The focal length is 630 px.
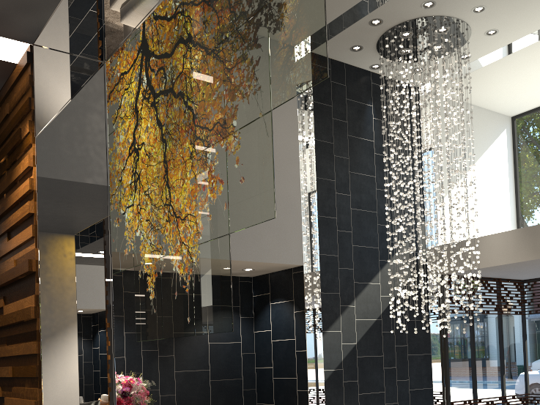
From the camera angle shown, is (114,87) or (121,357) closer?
(114,87)

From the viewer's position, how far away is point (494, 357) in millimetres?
11075

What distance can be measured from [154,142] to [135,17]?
2.09m

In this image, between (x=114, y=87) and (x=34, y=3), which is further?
(x=114, y=87)

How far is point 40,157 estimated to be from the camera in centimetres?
265

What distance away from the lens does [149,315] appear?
4469 millimetres

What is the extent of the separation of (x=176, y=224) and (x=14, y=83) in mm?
1583

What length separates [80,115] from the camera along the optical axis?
9.18 ft

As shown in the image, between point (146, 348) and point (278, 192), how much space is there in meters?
2.85

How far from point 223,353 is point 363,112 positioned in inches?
169

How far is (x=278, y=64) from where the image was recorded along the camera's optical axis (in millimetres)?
3475

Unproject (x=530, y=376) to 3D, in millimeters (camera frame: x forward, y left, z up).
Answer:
(11414, -4879, -3205)

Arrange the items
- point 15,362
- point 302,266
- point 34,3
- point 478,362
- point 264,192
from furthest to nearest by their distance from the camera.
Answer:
point 478,362 → point 302,266 → point 264,192 → point 15,362 → point 34,3

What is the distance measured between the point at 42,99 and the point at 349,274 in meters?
7.18

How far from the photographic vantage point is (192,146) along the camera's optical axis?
417 centimetres

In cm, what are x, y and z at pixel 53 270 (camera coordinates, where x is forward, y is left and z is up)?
(256, 88, -27)

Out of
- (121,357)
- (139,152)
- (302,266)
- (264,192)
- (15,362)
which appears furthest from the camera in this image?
(302,266)

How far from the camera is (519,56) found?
33.8ft

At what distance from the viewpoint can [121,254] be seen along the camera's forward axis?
497cm

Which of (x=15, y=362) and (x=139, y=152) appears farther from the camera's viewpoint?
(x=139, y=152)

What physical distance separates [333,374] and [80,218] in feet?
22.3

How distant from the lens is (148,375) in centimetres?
854

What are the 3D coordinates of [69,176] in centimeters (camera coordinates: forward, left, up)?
(270, 83, 10)
